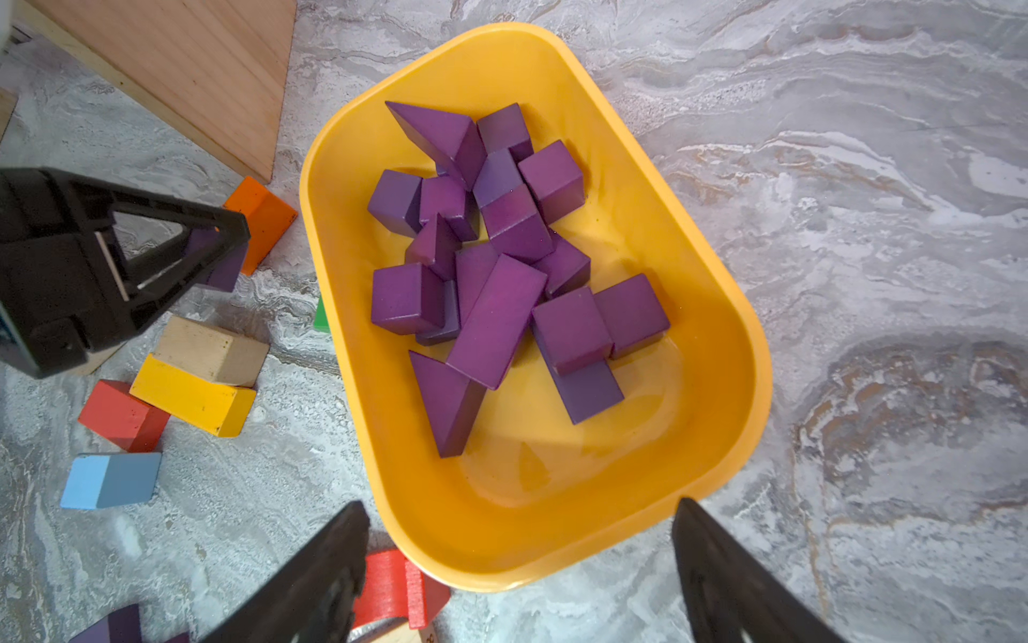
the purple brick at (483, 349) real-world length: 6.5 centimeters
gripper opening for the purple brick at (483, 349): 3.0 centimeters
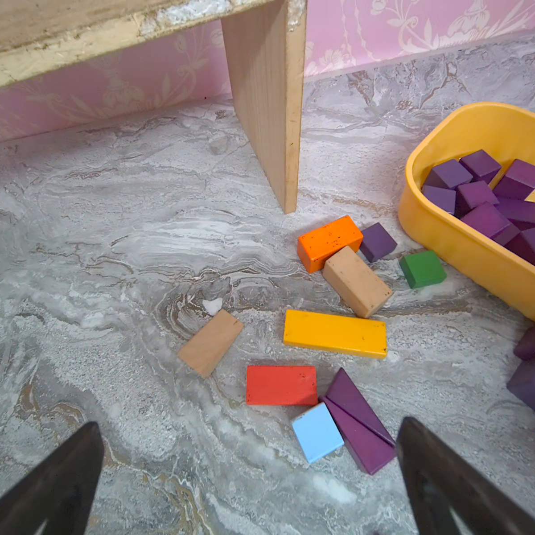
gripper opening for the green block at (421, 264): 3.5 centimeters
